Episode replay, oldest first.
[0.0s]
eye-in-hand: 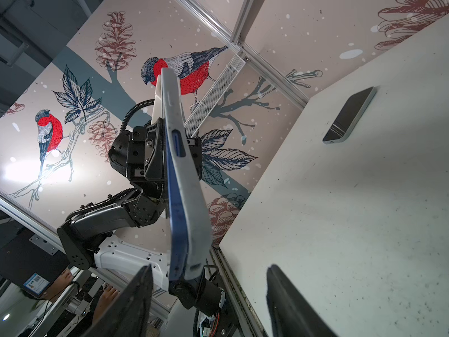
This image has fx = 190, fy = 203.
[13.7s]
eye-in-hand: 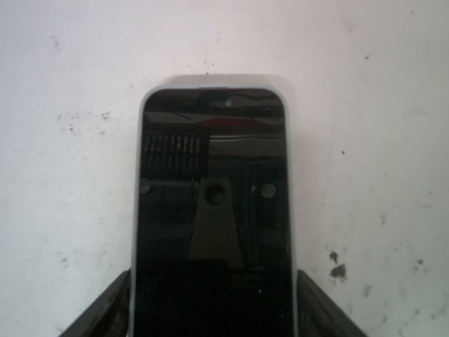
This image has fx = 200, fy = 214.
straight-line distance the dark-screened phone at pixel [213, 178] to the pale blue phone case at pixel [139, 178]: 3.4 centimeters.
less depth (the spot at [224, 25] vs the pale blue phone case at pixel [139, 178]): The pale blue phone case at pixel [139, 178].
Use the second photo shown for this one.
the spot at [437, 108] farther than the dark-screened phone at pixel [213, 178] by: 2.0 centimeters.
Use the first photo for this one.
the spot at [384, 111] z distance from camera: 41.7 centimeters.
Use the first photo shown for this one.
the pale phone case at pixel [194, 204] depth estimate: 8.3 centimeters.
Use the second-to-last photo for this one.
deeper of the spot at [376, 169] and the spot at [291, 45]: The spot at [291, 45].
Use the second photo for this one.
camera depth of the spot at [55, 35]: 10.8 centimeters.
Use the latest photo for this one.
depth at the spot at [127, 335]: 8.3 centimeters.
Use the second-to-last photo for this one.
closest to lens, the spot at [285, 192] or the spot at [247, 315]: The spot at [247, 315].
